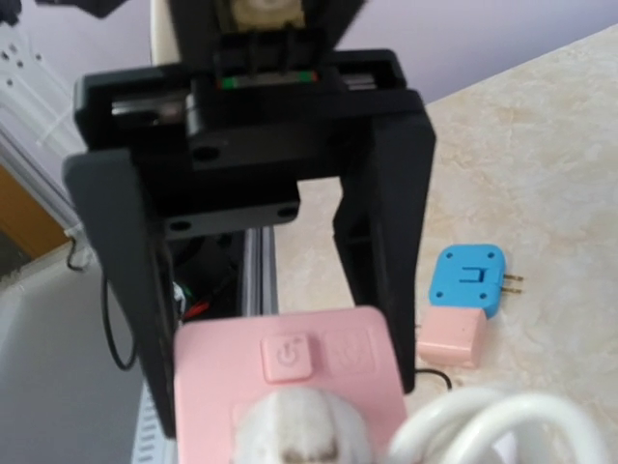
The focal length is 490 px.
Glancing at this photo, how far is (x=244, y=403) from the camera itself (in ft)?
0.386

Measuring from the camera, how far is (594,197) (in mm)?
394

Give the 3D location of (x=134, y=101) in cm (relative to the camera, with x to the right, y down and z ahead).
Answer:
(-4.9, -3.8, 13.6)

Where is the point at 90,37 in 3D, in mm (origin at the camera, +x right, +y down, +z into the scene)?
(-267, -243, 562)

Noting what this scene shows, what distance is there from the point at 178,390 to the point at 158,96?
8.2cm

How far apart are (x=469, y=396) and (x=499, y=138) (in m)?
0.459

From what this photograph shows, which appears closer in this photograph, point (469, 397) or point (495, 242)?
point (469, 397)

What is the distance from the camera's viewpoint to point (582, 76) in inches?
19.90

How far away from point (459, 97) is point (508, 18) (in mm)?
124

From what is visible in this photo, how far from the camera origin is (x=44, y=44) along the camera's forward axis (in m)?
0.559

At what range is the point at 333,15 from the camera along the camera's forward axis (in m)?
0.088

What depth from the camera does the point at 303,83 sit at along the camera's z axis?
0.137 m

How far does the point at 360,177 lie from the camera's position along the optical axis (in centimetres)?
15.1

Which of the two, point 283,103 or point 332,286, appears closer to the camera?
point 283,103

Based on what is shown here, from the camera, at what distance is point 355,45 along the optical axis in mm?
588

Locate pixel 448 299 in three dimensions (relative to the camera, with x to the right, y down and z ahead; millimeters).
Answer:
(115, 53, 381)

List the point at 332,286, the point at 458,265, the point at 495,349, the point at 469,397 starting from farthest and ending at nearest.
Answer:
the point at 332,286 > the point at 458,265 > the point at 495,349 > the point at 469,397

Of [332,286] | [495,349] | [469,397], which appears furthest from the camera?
[332,286]

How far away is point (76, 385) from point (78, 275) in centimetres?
22.8

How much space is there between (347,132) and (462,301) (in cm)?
27.0

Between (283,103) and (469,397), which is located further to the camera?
(283,103)

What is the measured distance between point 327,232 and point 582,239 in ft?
0.843

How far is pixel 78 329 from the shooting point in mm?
626
